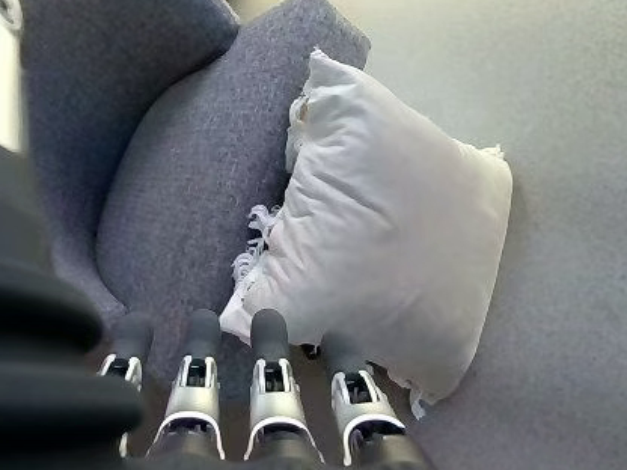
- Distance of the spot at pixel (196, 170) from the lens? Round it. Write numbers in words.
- Twenty-eight inches.
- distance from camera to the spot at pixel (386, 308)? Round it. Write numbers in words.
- Twenty-five inches.
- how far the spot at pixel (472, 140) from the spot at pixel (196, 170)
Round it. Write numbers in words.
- Twenty inches.
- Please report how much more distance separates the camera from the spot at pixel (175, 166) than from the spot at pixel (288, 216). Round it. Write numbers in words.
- Seven inches.
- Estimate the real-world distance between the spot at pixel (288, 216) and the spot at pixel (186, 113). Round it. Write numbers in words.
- Fourteen inches.
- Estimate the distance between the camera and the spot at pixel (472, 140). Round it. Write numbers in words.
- Thirty-six inches.
